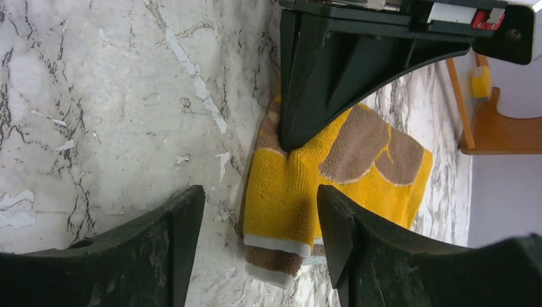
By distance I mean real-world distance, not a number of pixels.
Between point (217, 20) and point (124, 13), how far is it? No need to be exact. -> 5 centimeters
Does the camera see point (406, 190) at a greater distance than point (339, 78)? -> yes
Straight-line distance, point (398, 40) to point (406, 190)? No need to be exact. -> 17 centimeters
Roughly how much farther back than point (124, 13) is point (217, 20)? No need to be exact. -> 3 centimeters behind.
Is it more than 40 centimeters from the camera to point (398, 40)? -> no
Give me the range from the camera to point (178, 148). No need to be exact. -> Close to 15 centimeters.
depth from camera for point (144, 54)
No need to be exact. -> Depth: 14 centimeters.
